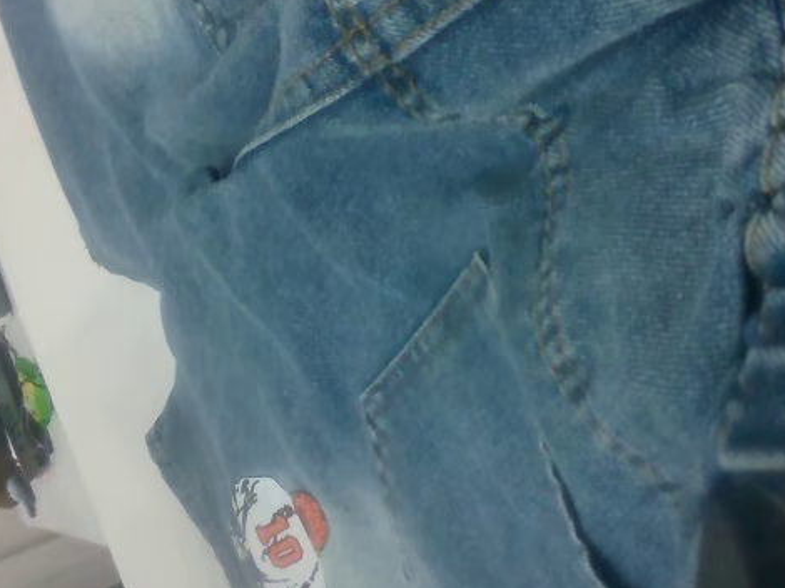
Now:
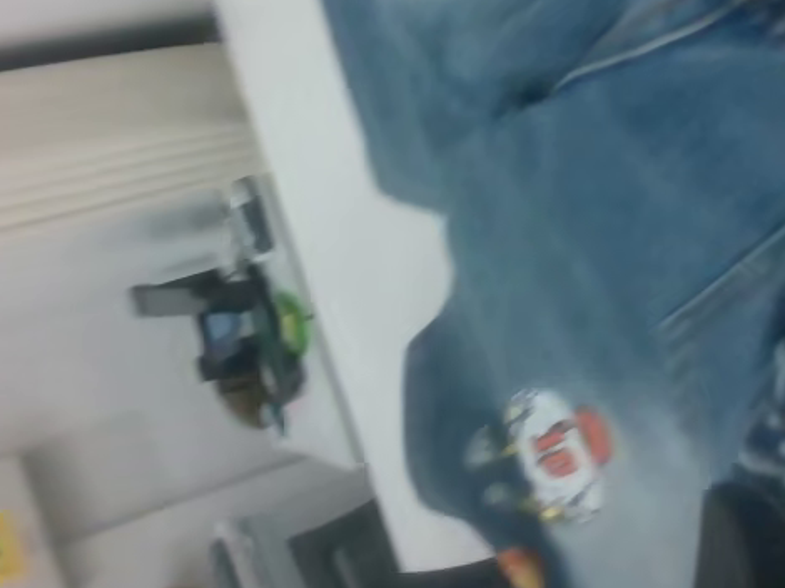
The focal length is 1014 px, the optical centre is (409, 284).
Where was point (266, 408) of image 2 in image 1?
[13, 483]
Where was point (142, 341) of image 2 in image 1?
out of view
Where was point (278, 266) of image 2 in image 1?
[14, 334]
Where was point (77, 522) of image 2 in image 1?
out of view
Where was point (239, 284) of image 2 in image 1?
out of view
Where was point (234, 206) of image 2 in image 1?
out of view
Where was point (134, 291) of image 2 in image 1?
out of view
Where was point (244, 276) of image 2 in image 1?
out of view
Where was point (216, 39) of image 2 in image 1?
out of view
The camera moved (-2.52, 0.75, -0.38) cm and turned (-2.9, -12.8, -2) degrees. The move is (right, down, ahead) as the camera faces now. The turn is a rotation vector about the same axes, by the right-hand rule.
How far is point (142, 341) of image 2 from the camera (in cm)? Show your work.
Same point in image 1: out of view, so can't triangulate
Estimated depth ≈ 332.5 cm
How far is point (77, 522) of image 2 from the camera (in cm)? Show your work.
Same point in image 1: out of view, so can't triangulate
Estimated depth ≈ 334.1 cm
